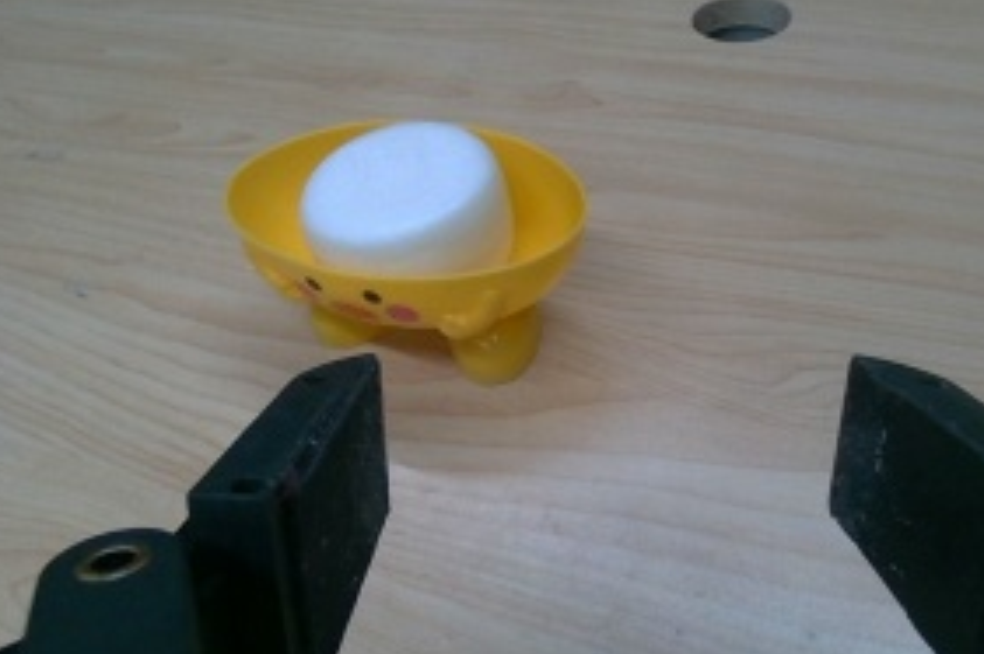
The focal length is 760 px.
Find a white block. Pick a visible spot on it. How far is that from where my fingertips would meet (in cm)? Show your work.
Where the fingertips would meet: at (608, 425), depth ≈ 11.2 cm
White block: at (407, 190), depth ≈ 22.9 cm
Ahead = object depth - fingertip depth = 22.9 - 11.2 = 11.7 cm
Right of the fingertips ≈ -5.1 cm
Down from the fingertips ≈ -6.4 cm
Total distance = √(ahead² + right² + down²) = √(11.7² + (-5.1)² + (-6.4)²) = 14.3 cm
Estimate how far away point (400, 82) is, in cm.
39.5
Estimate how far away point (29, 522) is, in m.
0.248
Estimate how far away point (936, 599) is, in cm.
8.1
